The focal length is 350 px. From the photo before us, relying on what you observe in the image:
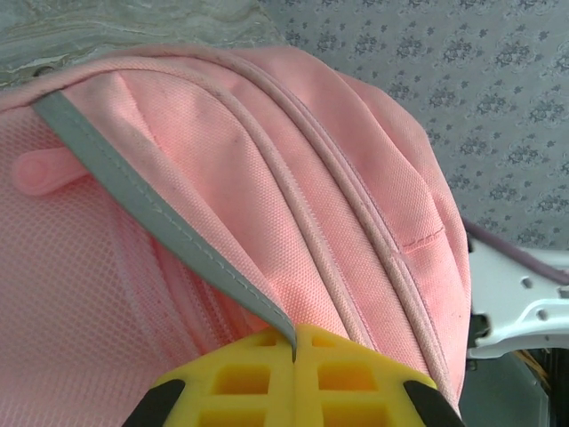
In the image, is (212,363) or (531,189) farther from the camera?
(531,189)

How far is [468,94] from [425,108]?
8.3 centimetres

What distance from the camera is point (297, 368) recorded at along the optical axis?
0.068m

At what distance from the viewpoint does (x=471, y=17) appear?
0.591m

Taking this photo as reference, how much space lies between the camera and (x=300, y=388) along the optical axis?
61 millimetres

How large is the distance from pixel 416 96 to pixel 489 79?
13.1 cm

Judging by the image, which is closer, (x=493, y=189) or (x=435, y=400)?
(x=435, y=400)

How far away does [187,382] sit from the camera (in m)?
0.063

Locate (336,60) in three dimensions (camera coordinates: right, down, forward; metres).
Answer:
(0.117, -0.332, 0.756)

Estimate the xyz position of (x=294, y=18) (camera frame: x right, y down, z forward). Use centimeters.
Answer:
(2.6, -42.4, 75.3)

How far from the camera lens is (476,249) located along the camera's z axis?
180mm

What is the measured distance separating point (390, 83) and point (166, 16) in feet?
1.468

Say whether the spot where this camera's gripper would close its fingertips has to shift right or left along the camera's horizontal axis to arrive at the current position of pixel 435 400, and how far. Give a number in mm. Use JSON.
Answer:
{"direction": "right", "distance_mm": 23}

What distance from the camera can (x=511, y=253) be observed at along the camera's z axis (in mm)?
178

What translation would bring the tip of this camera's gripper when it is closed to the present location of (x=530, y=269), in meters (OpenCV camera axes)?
(0.125, -0.006, 0.084)

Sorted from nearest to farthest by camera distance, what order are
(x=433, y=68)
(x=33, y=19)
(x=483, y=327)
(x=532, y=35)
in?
1. (x=483, y=327)
2. (x=33, y=19)
3. (x=532, y=35)
4. (x=433, y=68)

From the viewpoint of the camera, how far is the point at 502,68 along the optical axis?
1.995 feet

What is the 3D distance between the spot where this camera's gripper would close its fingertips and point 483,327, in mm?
122

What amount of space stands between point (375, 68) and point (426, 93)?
11.7 centimetres

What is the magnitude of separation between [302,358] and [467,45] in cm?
71.7

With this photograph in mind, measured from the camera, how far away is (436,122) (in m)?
0.714

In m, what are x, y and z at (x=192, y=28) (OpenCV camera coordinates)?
(-0.144, -0.294, 0.553)

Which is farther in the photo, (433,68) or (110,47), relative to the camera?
(433,68)

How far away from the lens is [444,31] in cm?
62.4

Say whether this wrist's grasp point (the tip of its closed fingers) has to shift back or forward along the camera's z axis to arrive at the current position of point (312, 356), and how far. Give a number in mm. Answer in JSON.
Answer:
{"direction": "back", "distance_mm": 20}

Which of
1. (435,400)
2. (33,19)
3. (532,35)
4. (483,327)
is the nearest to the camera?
(435,400)

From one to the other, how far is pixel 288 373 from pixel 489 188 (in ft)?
2.593
